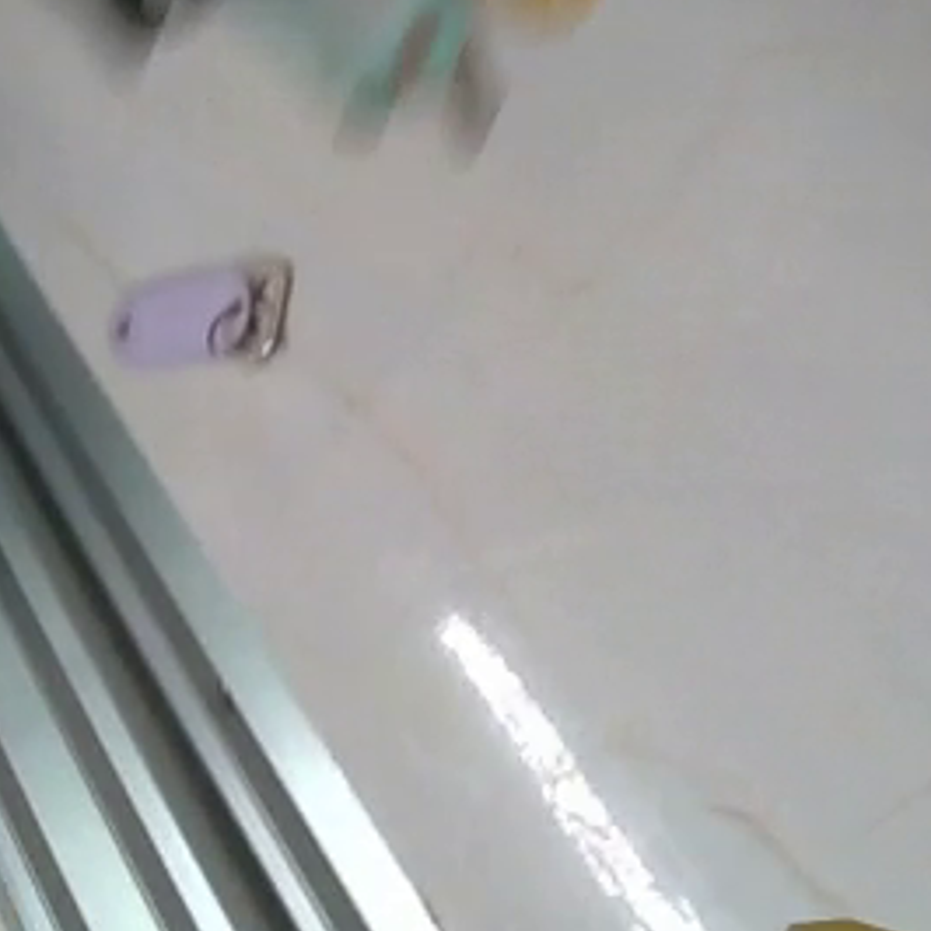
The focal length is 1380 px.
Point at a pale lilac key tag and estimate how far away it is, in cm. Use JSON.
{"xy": [190, 316], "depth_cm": 34.4}
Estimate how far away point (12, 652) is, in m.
0.365
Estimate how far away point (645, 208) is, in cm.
27.4
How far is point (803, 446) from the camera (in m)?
0.247
